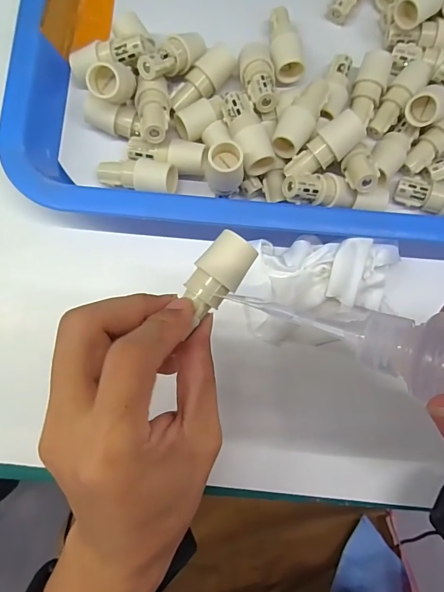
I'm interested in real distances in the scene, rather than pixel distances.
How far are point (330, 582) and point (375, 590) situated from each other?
0.152 feet

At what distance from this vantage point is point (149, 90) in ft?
0.820

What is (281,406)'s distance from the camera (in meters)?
0.256

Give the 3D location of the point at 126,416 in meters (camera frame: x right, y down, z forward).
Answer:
(-0.034, 0.042, 0.135)

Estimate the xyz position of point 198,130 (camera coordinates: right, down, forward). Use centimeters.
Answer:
(-1.6, -11.2, 26.0)

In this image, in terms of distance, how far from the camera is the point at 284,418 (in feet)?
0.835

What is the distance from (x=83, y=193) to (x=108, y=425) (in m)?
0.165

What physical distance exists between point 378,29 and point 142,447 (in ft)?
1.081

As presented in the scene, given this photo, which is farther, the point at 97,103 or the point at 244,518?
the point at 244,518

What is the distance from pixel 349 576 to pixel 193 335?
356 mm

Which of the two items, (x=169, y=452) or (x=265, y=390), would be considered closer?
(x=169, y=452)

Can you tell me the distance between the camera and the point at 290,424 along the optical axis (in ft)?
0.831

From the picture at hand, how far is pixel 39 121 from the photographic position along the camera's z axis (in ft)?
0.831

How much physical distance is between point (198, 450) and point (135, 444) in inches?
1.42

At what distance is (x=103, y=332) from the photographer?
0.153 meters

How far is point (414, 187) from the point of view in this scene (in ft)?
0.859

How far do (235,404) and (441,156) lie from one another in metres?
0.224

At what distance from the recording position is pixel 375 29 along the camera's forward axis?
28.9cm

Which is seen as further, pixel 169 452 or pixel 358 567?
pixel 358 567

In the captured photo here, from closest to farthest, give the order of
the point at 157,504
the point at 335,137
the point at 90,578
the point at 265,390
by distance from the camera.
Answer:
the point at 157,504, the point at 90,578, the point at 335,137, the point at 265,390

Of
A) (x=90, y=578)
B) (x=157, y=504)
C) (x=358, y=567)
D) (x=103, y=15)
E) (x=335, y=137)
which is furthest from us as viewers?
(x=358, y=567)

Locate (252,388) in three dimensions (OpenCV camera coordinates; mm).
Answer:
(20, 62, 258)

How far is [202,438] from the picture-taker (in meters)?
0.168
